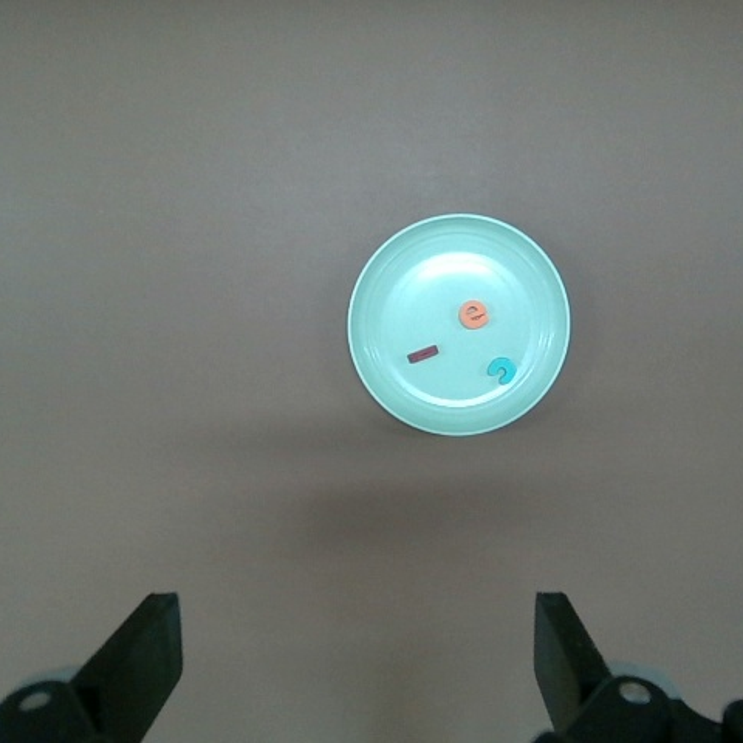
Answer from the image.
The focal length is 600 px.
[request] How far sideways must you move the gripper to be aligned with the green plate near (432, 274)? A rough figure will do.
[reply] 4 cm to the right.
[request] Please estimate how far the green plate lies ahead of the gripper tips along its pointing axis. A rough figure will do.
[reply] 39 cm.
